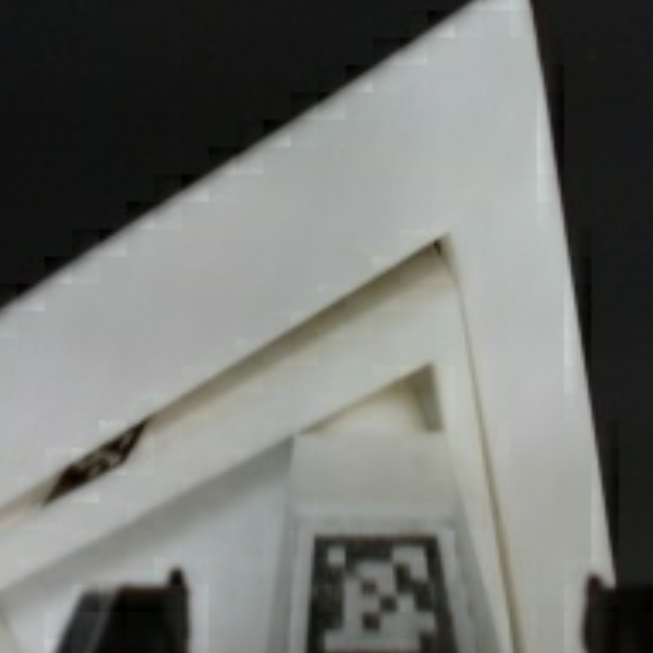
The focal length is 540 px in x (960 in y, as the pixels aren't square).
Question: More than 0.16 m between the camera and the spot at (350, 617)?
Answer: No.

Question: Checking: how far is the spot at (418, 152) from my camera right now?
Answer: Around 0.096 m.

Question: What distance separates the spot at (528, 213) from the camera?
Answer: About 0.096 m from the camera.

